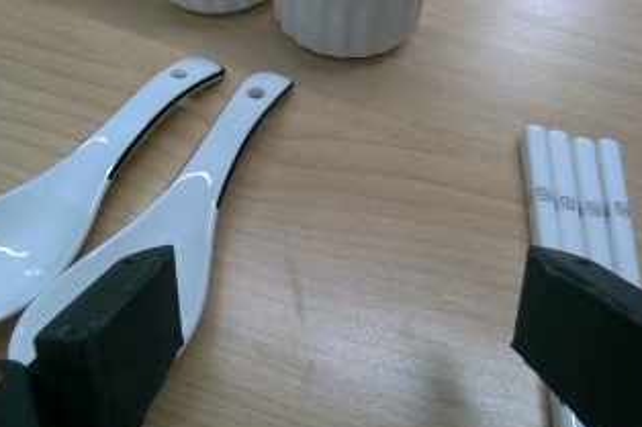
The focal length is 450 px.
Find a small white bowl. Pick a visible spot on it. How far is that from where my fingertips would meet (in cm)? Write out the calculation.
Where the fingertips would meet: at (342, 277), depth ≈ 11.2 cm
Small white bowl: at (342, 27), depth ≈ 16.5 cm
Ahead = object depth − fingertip depth = 16.5 − 11.2 = 5.3 cm
Right of the fingertips ≈ 0.4 cm
Down from the fingertips ≈ -8.9 cm
Total distance = √(ahead² + right² + down²) = √(5.3² + 0.4² + (-8.9)²) = 10.4 cm
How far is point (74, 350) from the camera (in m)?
0.063
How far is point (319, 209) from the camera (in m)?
0.149
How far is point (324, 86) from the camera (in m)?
0.176
